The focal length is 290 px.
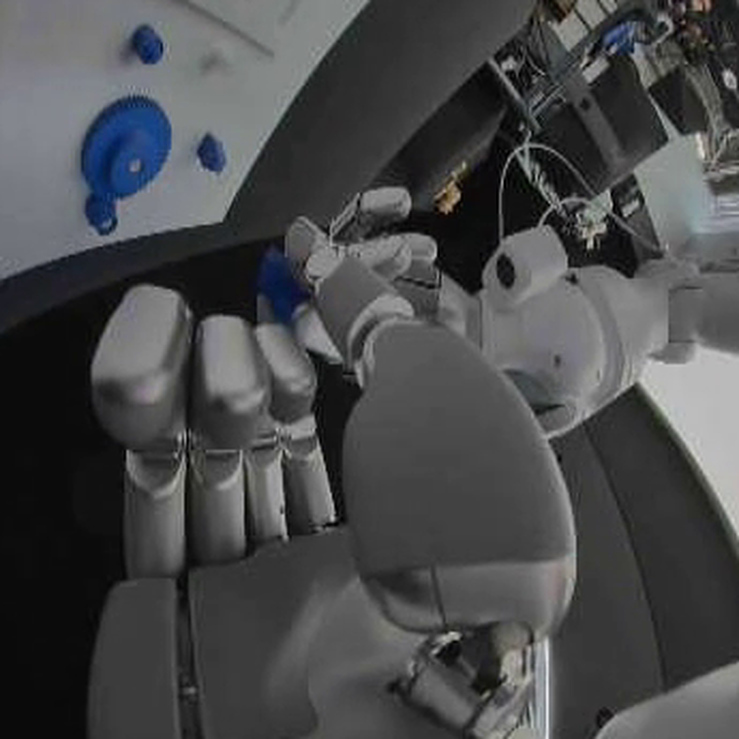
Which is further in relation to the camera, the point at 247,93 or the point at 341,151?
the point at 341,151

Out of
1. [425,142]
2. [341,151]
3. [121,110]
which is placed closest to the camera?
[121,110]

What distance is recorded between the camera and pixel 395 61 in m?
0.28

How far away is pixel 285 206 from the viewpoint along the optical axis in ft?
1.35

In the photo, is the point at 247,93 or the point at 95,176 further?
the point at 247,93

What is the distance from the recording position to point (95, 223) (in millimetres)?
126

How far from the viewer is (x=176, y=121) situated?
0.14m

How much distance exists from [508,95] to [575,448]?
223.6cm

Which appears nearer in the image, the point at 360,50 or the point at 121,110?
the point at 121,110

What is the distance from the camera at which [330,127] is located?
1.039 ft

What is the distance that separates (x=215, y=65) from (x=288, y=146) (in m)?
0.16

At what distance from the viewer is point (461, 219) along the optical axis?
8.346 feet

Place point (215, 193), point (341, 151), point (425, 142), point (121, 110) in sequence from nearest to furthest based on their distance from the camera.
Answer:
point (121, 110)
point (215, 193)
point (341, 151)
point (425, 142)

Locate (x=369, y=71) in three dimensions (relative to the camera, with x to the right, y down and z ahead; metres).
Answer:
(0.008, -0.272, 0.266)

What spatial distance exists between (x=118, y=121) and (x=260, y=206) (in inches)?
10.28

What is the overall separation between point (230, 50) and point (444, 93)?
48.2 centimetres

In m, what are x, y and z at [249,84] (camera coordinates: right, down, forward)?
(-0.086, -0.176, 0.168)

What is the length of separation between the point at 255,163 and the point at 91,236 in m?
0.18

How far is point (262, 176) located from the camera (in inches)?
11.57

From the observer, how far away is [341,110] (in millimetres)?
299

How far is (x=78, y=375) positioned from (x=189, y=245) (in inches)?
16.00

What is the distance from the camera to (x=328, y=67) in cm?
21.7

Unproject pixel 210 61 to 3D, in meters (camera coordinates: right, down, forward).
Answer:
(-0.096, -0.159, 0.126)
